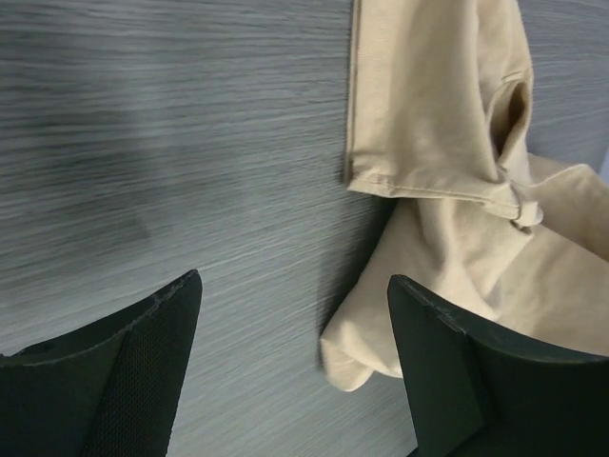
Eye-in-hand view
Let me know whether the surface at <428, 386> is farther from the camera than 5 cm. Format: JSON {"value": true}
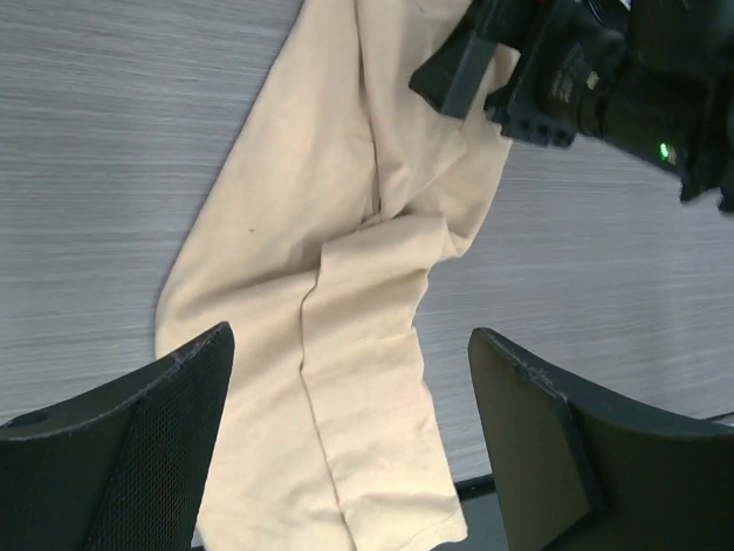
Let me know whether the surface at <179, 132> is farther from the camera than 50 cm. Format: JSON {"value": false}
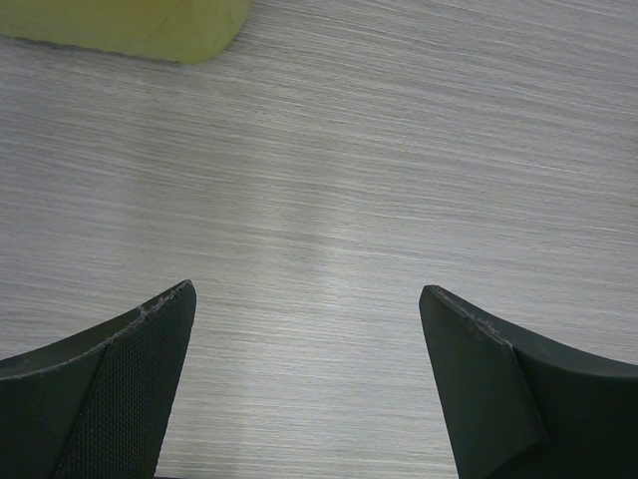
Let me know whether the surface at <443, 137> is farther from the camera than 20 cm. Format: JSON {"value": true}
